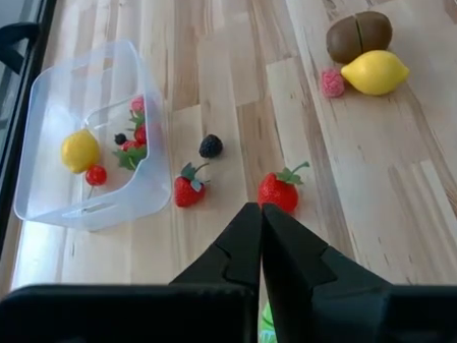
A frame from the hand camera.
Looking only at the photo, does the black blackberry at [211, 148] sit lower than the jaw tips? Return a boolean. false
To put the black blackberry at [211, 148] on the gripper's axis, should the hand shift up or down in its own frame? down
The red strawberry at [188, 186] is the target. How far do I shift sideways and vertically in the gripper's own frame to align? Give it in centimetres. 5.9 cm left, 8.2 cm down
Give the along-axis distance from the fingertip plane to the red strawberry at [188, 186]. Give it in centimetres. 21.0 cm
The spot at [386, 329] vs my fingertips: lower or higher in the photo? lower
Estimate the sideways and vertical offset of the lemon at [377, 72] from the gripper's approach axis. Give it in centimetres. 12.3 cm right, 3.0 cm up
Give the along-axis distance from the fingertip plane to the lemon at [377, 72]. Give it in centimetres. 22.6 cm
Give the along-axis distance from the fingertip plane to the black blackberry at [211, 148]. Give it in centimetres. 23.7 cm
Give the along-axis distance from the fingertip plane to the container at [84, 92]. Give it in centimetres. 38.0 cm
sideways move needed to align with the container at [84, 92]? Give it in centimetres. 22.8 cm left
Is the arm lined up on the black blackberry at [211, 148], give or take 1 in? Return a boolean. false
